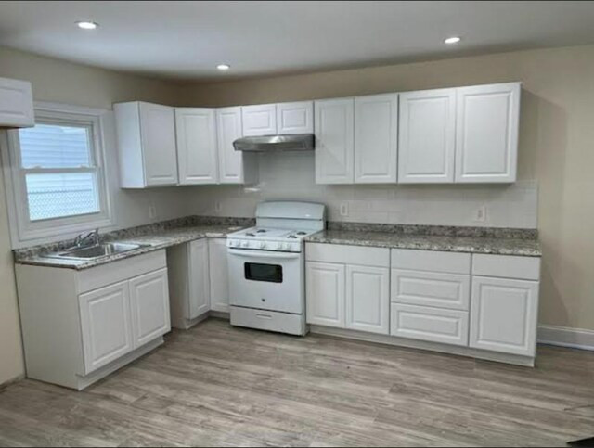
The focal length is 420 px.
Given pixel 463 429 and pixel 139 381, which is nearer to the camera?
pixel 463 429

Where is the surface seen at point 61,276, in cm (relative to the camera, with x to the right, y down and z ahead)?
(-165, 37, 290)

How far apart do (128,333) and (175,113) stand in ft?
7.15

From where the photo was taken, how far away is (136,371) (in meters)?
3.27

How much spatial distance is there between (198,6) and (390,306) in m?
2.65

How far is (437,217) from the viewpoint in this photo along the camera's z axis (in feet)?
12.5

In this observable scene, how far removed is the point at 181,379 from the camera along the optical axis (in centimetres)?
313

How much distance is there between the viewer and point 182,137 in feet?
13.8

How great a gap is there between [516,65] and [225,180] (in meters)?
2.85

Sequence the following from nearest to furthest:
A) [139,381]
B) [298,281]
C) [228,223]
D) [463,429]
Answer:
[463,429]
[139,381]
[298,281]
[228,223]

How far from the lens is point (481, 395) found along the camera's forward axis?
111 inches

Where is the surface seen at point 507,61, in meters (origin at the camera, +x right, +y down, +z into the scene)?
(1.76, -1.36, 3.48)

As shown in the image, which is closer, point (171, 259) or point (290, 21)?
point (290, 21)

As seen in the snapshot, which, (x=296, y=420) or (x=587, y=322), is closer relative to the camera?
(x=296, y=420)

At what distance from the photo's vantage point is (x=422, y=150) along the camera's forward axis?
3512mm

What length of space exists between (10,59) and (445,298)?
12.4ft

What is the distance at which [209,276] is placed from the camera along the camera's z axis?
426 centimetres

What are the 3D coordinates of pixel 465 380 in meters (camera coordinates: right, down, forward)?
(1.23, 1.15, 3.04)

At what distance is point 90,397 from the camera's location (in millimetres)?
2904

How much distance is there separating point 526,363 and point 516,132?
1800mm

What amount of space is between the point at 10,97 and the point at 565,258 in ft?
14.2

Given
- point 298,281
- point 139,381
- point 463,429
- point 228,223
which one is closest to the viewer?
point 463,429

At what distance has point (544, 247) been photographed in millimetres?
3555
